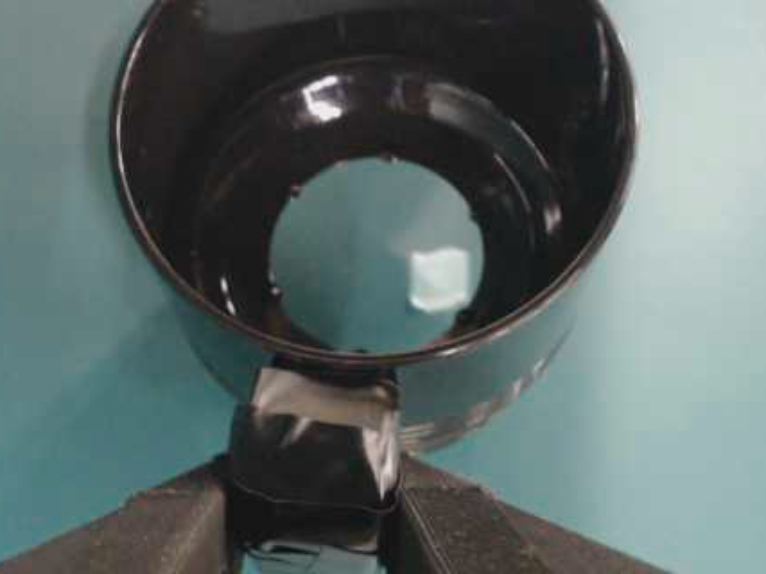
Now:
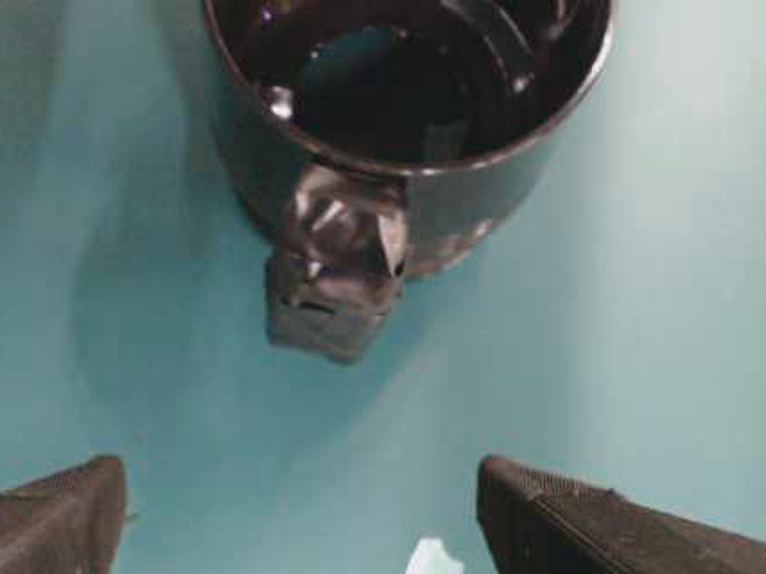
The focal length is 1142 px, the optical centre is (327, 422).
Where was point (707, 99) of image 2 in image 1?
[725, 221]
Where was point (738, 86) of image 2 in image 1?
[757, 207]
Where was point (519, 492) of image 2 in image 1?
on the gripper
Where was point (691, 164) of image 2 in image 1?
[710, 291]
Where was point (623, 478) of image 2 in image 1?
out of view
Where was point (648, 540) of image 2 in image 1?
on the gripper
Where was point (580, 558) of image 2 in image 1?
on the gripper
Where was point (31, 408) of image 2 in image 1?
out of view
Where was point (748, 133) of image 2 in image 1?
out of view
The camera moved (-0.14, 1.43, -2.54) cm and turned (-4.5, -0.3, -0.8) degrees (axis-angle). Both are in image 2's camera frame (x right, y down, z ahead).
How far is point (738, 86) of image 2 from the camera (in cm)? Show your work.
In image 1: (757, 207)
Lens distortion: small
Without the rotation = (757, 207) rotated by (4.5, 0.3, 0.8) degrees = (775, 118)
Shift in x = 775 - 738 = 37 px
Pixels from centre = 775 - 327 = 448 px
Depth = (focal length * move right - pixels from centre * move ahead) / shift = (1142 * (-0.14) - 448 * (-2.54)) / 37 = (-159.88 - (-1137.92)) / 37 = 978.04 / 37 = 26.4 cm
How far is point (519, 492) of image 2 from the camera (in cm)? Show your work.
In image 1: it moves with the camera, so can't triangulate
Estimated depth: about 14.5 cm
